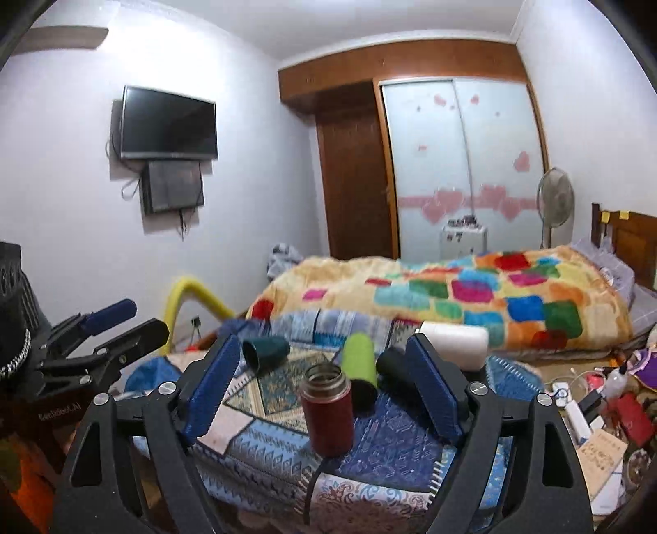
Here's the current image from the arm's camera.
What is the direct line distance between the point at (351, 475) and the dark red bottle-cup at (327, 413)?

It's about 96 mm.

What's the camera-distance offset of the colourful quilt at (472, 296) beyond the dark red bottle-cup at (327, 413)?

Depth difference is 514 mm.

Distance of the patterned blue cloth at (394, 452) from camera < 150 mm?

Nope

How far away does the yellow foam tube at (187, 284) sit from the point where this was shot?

Estimated at 1333 mm.

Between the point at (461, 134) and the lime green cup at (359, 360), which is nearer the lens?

The lime green cup at (359, 360) is closest.

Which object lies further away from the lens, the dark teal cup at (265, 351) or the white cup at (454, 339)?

The dark teal cup is further away.

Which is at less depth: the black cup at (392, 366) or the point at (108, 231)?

That's the black cup at (392, 366).

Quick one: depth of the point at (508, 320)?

615 mm.

